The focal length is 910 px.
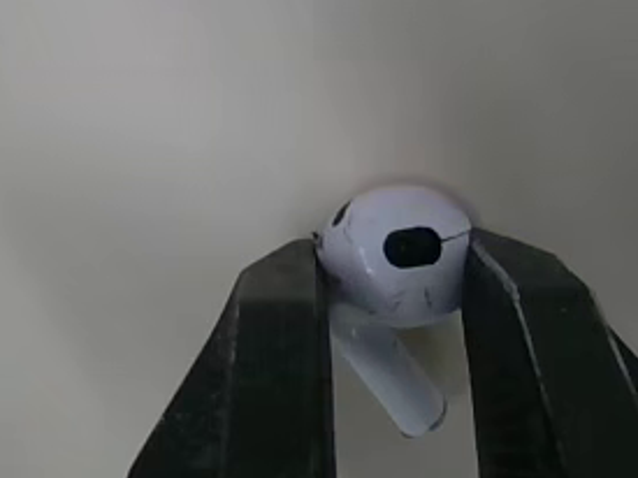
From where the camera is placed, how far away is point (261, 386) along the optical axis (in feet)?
0.233

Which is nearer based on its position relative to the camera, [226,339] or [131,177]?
[226,339]

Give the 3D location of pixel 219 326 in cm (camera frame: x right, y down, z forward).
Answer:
(-0.9, 0.7, 7.9)

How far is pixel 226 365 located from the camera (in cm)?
7.4

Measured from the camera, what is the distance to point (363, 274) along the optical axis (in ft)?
0.304

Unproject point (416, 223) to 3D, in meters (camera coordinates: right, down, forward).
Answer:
(0.010, -0.002, 0.093)

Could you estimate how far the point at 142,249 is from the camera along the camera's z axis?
10.8 centimetres

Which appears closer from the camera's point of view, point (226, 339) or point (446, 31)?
point (226, 339)

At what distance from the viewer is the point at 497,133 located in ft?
0.335

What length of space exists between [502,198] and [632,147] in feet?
0.051

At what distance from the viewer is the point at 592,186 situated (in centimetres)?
10.3

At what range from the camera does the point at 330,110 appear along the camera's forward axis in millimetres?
101

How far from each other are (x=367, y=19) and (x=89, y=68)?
0.032m

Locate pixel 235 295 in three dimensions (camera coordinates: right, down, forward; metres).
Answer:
(-0.007, 0.005, 0.081)

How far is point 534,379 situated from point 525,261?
0.017 meters

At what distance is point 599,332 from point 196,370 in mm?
33

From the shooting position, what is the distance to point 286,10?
9.8 cm

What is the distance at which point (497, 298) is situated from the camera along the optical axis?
8.2cm

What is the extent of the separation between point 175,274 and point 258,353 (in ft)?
0.122

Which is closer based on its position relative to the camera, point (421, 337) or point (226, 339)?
point (226, 339)
